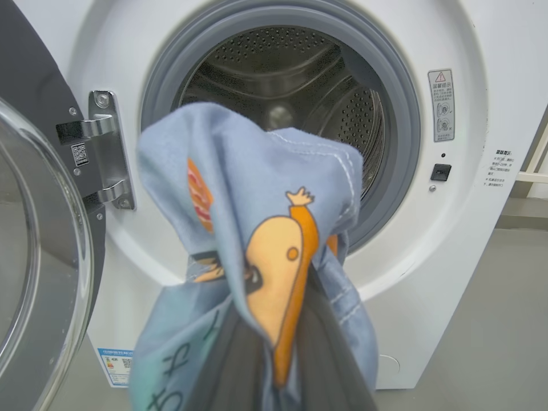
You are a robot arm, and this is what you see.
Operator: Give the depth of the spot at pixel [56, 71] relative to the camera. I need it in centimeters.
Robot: 23.4
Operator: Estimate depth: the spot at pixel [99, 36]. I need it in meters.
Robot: 0.262
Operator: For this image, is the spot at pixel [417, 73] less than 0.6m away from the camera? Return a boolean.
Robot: true
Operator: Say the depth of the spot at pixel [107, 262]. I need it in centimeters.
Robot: 36.9
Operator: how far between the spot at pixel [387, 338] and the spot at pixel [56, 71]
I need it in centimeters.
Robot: 54.0
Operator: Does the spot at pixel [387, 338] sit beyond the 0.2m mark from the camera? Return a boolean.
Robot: true
